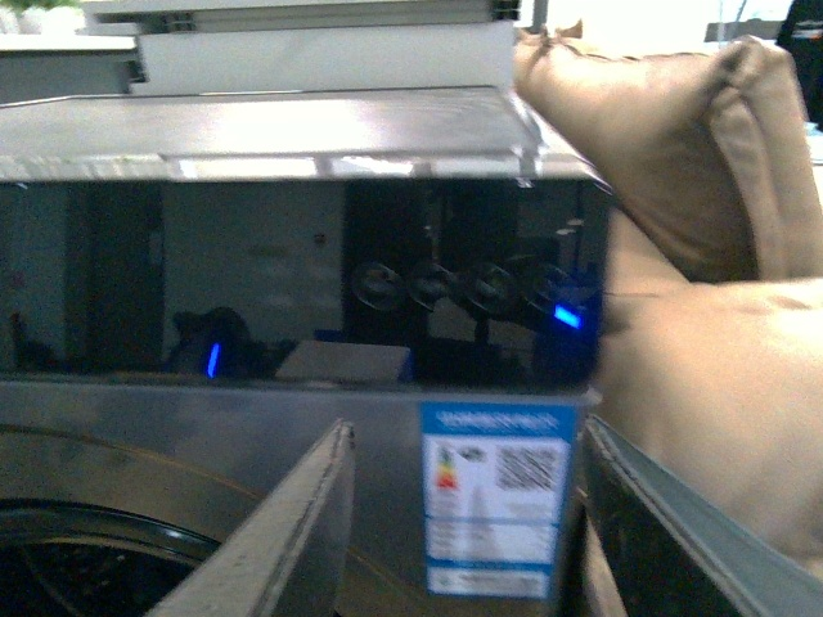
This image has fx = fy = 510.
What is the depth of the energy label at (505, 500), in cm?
24.8
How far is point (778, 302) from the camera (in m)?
0.393
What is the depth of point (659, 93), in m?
0.534
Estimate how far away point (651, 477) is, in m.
0.077
